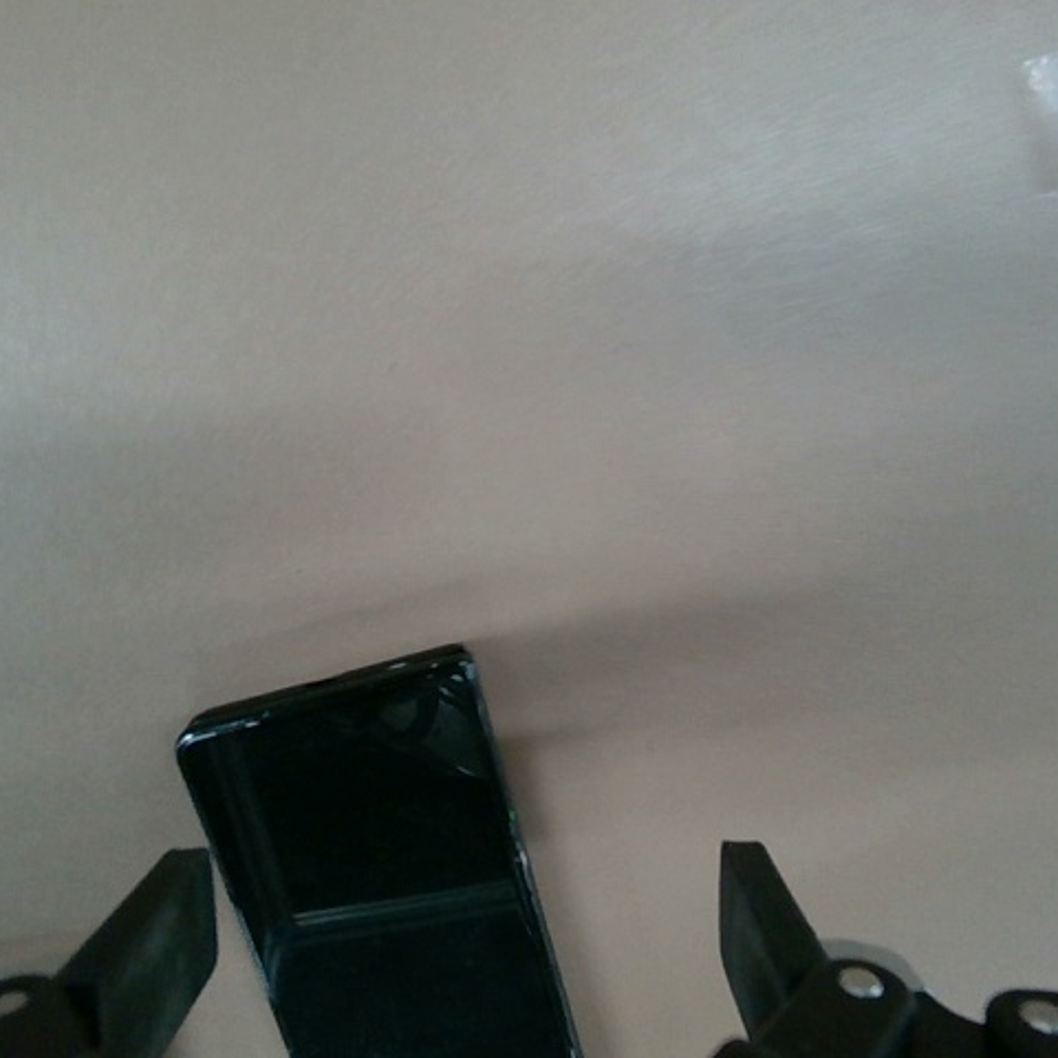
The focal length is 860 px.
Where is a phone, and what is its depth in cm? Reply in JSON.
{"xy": [353, 805], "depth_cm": 20.3}
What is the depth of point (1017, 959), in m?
0.250
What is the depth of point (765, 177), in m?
0.189
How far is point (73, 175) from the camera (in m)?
0.172
